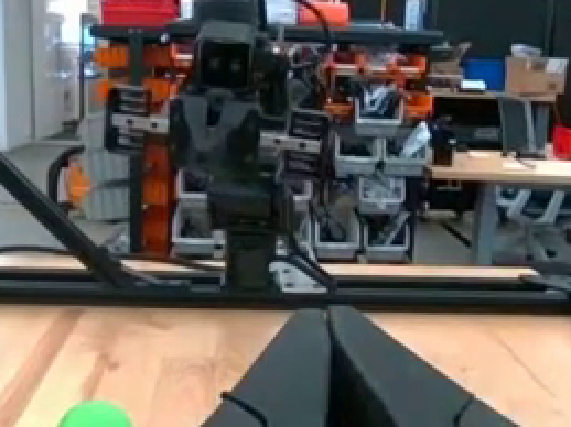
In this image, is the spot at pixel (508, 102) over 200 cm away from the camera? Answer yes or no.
Yes.
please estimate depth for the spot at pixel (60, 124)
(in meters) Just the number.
5.100
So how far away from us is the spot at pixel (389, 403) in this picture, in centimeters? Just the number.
7.2
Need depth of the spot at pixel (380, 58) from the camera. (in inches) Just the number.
89.0
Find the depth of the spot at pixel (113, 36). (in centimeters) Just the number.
239.7
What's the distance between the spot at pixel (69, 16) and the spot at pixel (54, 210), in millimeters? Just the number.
4726
